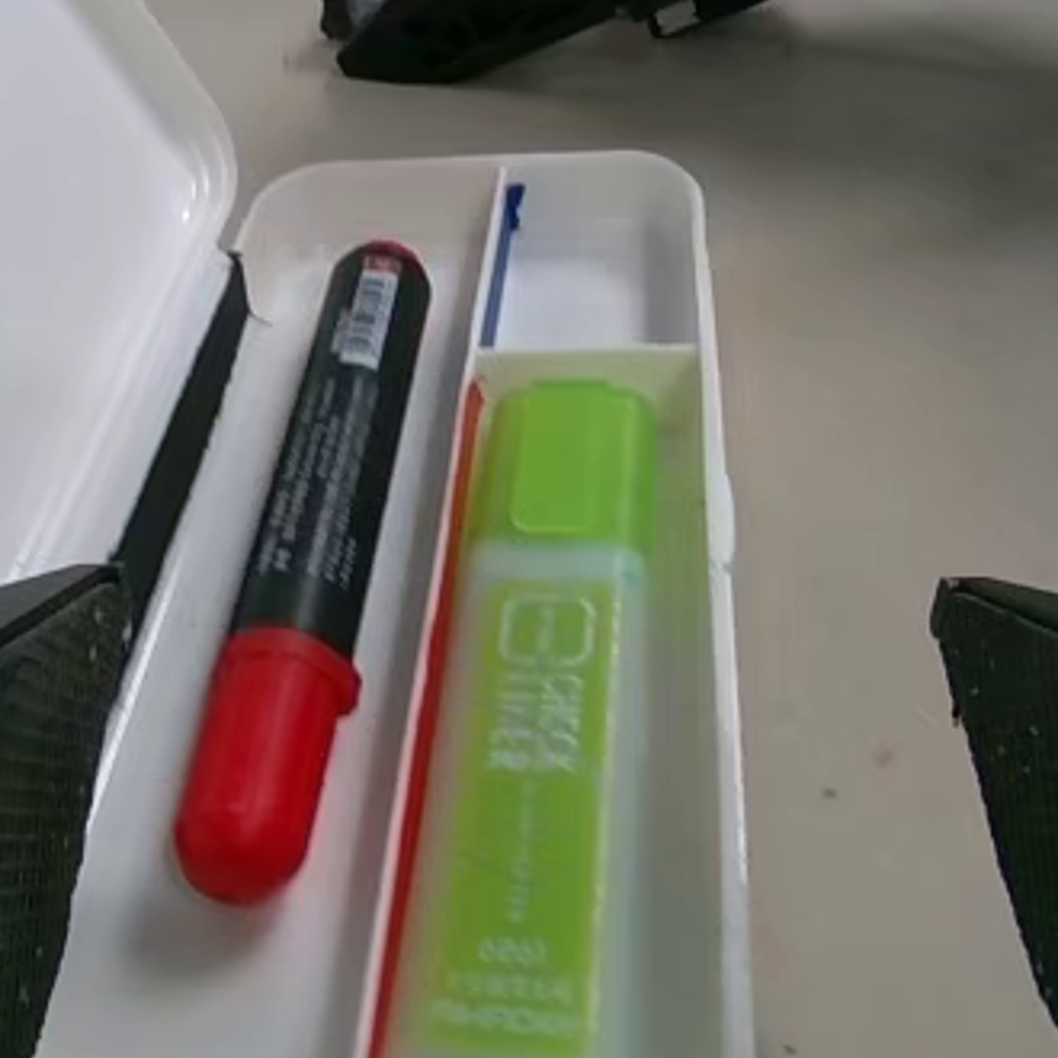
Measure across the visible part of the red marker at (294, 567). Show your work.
Actual span ≈ 1.7 cm
Edges: (252, 555), (366, 589)
Apparent span = √((366 - 252)² + (589 - 555)²) = 119 px
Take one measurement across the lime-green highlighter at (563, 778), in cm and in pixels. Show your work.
Actual span ≈ 2.5 cm
Edges: (429, 766), (637, 786)
Apparent span = √((637 - 429)² + (786 - 766)²) = 209 px
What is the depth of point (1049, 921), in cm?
8.5
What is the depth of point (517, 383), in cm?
19.7
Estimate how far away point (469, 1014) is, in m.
0.128
